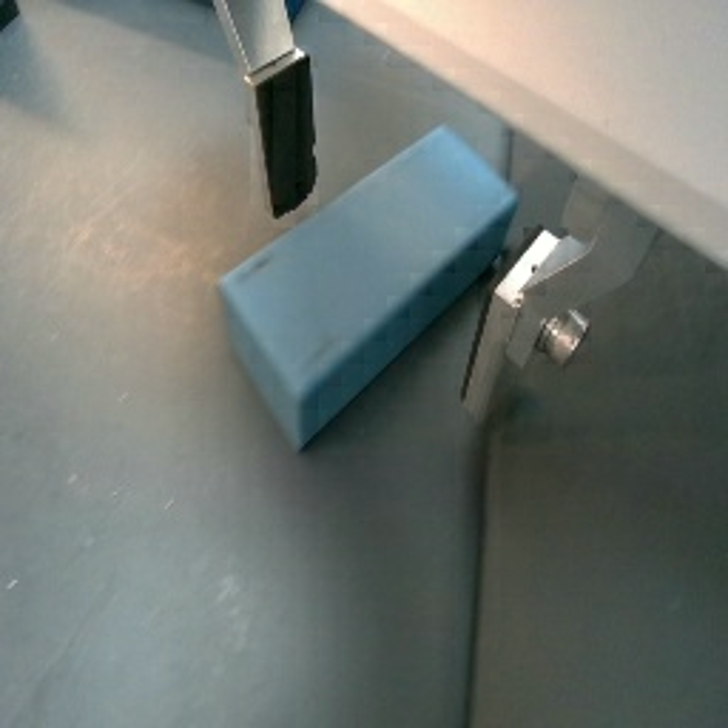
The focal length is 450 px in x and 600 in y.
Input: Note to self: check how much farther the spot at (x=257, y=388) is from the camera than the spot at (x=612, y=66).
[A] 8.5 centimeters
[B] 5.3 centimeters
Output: [A]
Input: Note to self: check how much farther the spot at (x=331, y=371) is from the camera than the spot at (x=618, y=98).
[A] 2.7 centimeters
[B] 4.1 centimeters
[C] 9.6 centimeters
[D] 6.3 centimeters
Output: [D]
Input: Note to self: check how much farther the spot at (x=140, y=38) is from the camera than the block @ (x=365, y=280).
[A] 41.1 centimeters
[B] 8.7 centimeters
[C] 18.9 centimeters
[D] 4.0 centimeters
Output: [B]
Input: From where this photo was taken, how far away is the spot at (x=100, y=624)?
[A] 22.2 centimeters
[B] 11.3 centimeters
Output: [B]
